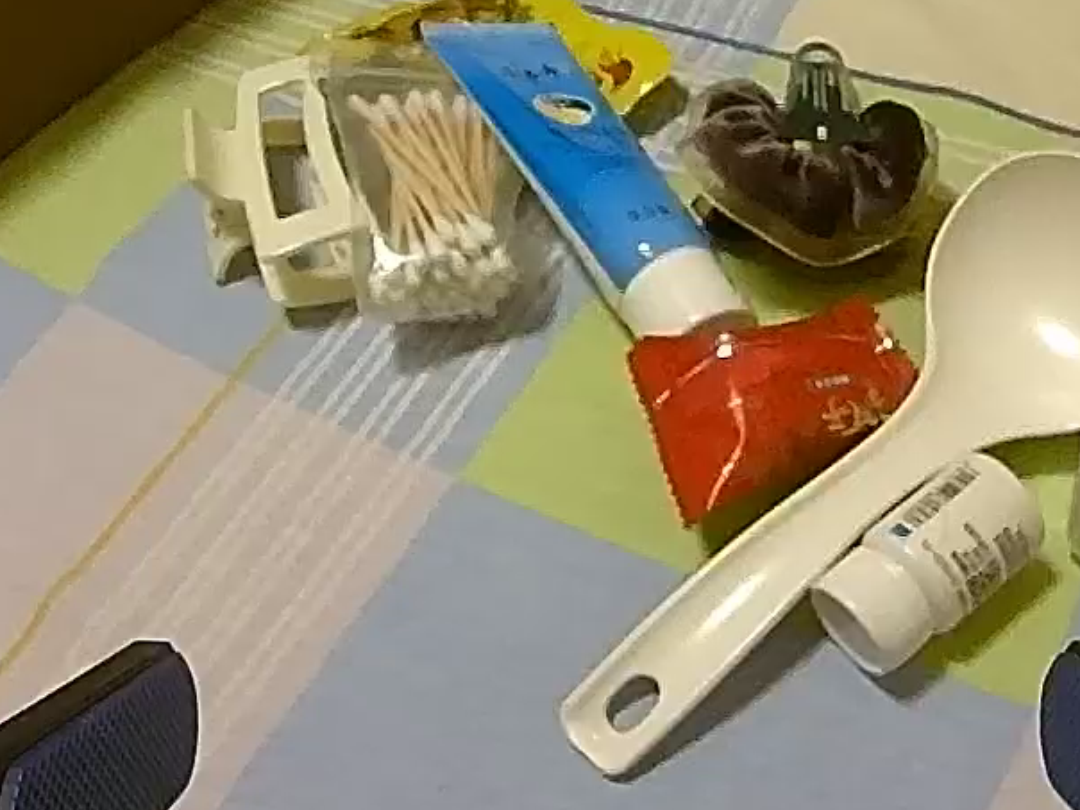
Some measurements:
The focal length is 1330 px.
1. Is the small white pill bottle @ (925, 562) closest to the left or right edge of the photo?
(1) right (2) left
1
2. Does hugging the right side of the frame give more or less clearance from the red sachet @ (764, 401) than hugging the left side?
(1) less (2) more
1
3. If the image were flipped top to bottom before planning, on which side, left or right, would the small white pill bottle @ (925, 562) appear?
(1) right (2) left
1
